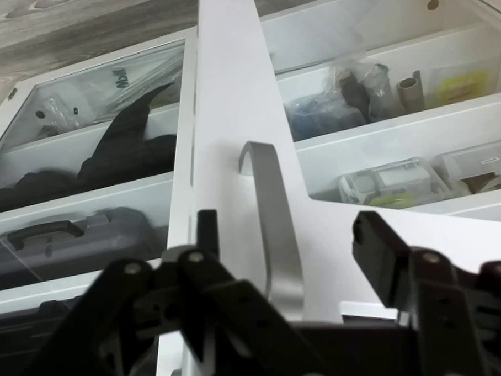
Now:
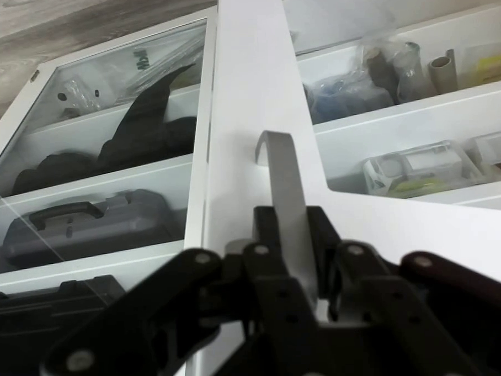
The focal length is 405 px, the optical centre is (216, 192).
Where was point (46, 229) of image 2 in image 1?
[25, 249]
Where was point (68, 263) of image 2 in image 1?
[48, 282]
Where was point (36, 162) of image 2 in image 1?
[14, 181]
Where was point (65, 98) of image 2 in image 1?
[43, 115]
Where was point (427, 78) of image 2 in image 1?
[396, 98]
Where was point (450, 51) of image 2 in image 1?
[416, 72]
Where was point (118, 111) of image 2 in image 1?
[98, 129]
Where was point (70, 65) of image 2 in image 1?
[49, 83]
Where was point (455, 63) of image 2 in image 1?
[421, 84]
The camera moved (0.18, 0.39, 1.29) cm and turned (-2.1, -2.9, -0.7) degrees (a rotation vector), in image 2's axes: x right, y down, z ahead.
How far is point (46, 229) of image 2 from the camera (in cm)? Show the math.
In image 1: (25, 249)
Lens distortion: small
With the camera's turn undone = (25, 249) rotated by (2.1, 2.9, 0.7) degrees = (50, 231)
Parallax in x = 50 - 46 = 4 px, too small to triangulate
Depth by eye ≈ 77.7 cm
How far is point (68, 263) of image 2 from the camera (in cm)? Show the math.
In image 1: (48, 282)
Lens distortion: small
With the camera's turn undone = (48, 282) rotated by (2.1, 2.9, 0.7) degrees = (72, 263)
Parallax in x = 72 - 68 = 4 px, too small to triangulate
Depth by eye ≈ 64.4 cm
